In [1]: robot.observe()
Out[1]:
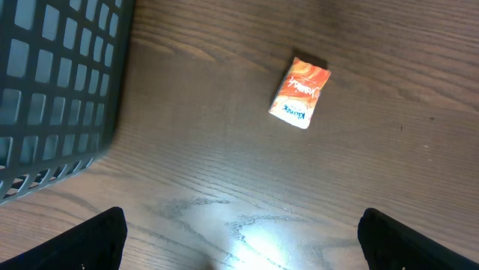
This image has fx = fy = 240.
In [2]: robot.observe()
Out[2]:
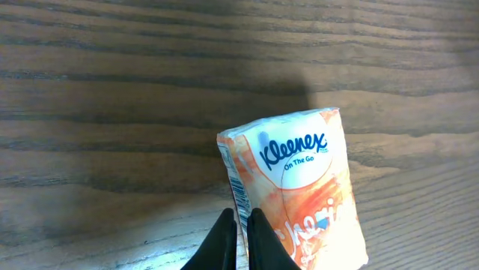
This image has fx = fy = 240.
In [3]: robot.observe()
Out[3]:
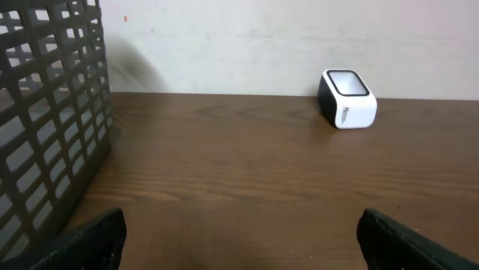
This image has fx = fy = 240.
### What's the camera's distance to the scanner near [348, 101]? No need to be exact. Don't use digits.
forty-seven centimetres

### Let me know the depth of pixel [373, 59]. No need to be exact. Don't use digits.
fifty-nine centimetres

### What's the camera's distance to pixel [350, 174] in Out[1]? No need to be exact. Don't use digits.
thirty-one centimetres

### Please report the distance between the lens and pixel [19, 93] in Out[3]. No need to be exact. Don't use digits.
nineteen centimetres

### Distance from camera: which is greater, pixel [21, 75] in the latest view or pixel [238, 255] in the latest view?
pixel [238, 255] in the latest view

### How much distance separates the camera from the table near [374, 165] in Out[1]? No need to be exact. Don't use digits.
thirty-one centimetres

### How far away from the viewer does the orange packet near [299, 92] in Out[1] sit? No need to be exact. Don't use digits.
twenty-nine centimetres

